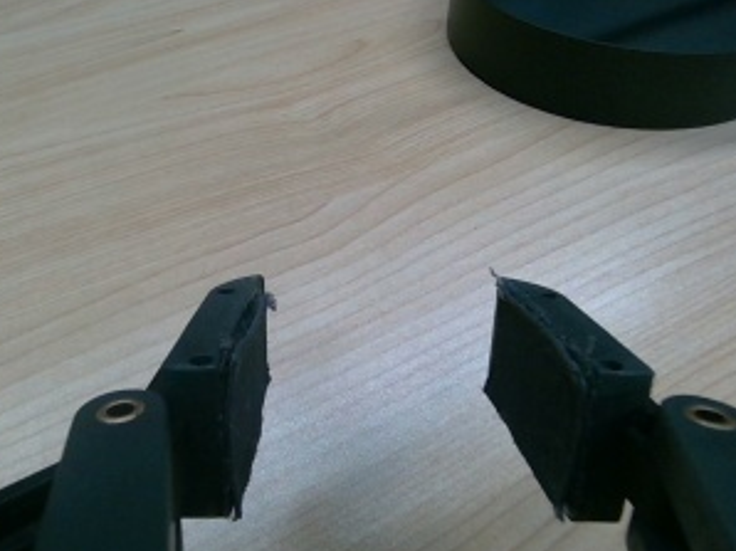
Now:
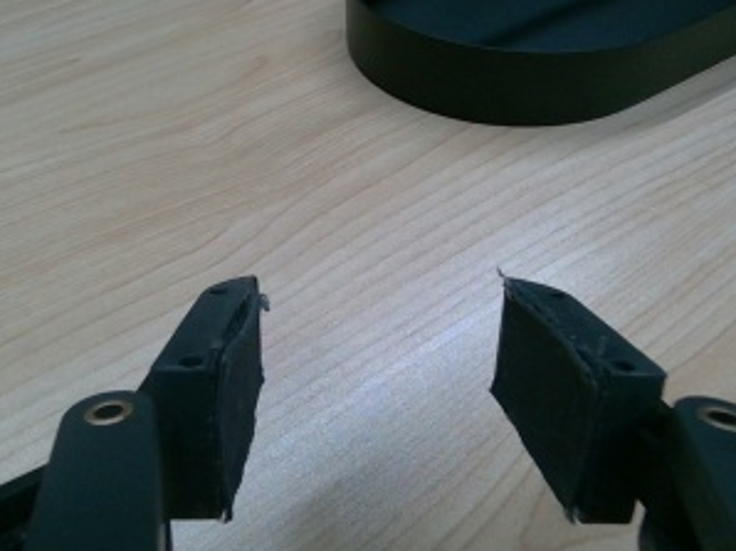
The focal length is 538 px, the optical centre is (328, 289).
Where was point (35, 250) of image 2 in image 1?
[140, 208]
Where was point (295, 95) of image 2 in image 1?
[394, 79]
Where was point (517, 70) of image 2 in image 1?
[632, 69]
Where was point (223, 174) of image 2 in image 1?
[322, 151]
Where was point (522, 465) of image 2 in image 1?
hidden
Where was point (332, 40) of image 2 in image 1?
[431, 29]
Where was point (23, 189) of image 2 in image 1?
[128, 149]
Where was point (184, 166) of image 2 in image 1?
[283, 140]
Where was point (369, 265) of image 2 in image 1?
[468, 251]
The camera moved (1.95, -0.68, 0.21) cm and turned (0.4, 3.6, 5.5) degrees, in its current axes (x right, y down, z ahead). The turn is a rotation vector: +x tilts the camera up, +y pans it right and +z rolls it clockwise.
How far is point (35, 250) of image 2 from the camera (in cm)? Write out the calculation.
Same point in image 1: (140, 208)
Lens distortion: small
Without the rotation = (140, 208) rotated by (-0.4, -3.6, -5.5) degrees = (94, 230)
Disparity in x = 94 - 35 = 59 px
Pixels from centre = 94 - 328 = -234 px
Depth = (focal length × move right - pixels from centre × move ahead) / disparity = (538 × 1.95 - (-234) × 0.21) / 59 = (1049.1 - (-49.14)) / 59 = 1098.24 / 59 = 18.6 cm
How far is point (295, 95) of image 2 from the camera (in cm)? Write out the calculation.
Same point in image 1: (394, 79)
Lens distortion: small
Without the rotation = (394, 79) rotated by (-0.4, -3.6, -5.5) degrees = (340, 81)
Disparity in x = 340 - 295 = 45 px
Pixels from centre = 340 - 328 = 12 px
Depth = (focal length × move right - pixels from centre × move ahead) / disparity = (538 × 1.95 - 12 × 0.21) / 45 = (1049.1 - 2.52) / 45 = 1046.58 / 45 = 23.3 cm
